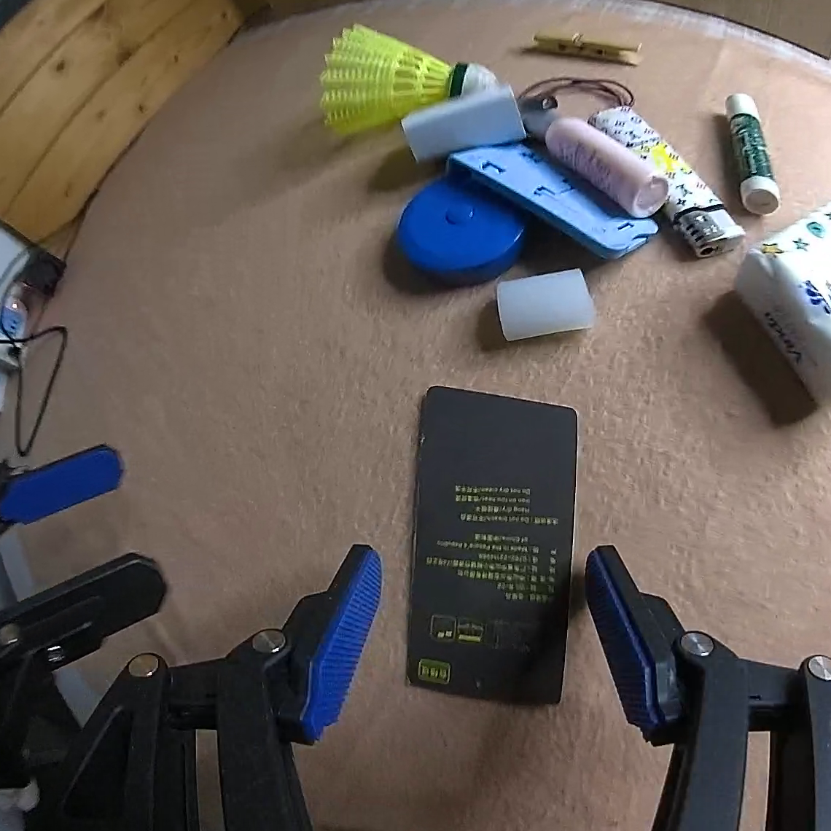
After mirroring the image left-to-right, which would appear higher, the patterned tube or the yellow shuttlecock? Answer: the yellow shuttlecock
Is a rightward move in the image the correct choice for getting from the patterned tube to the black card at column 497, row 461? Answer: no
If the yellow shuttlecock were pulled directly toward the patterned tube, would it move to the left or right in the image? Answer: right
